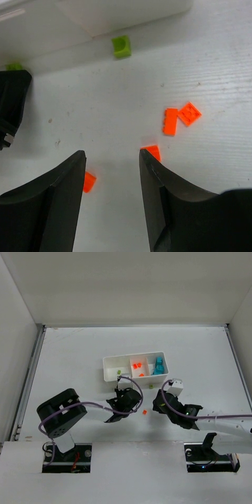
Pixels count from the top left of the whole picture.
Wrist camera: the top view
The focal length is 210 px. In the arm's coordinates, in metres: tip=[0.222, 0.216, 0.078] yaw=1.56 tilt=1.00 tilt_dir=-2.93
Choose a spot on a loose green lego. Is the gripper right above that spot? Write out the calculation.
Loose green lego: pixel (122, 46)
Spot straight below the gripper: (134, 151)
Error right in the picture: about -0.005 m
Error up in the picture: about 0.102 m
Picture right, in the arm's axes = (cos(yaw), sin(yaw)) = (cos(1.56), sin(1.56)) = (0.011, 1.000)
Picture up, in the arm's axes = (-sin(yaw), cos(yaw)) = (-1.000, 0.011)
Move = error right * picture right + error up * picture up = -0.005 * (0.011, 1.000) + 0.102 * (-1.000, 0.011) = (-0.102, -0.004) m
Goal = tip + move = (0.222, 0.216) + (-0.102, -0.004) = (0.120, 0.212) m
Distance to move = sqrt((-0.102)^2 + (-0.004)^2) = 0.102 m
Lined up (within 0.02 m)? 0.102 >= 0.02, so no
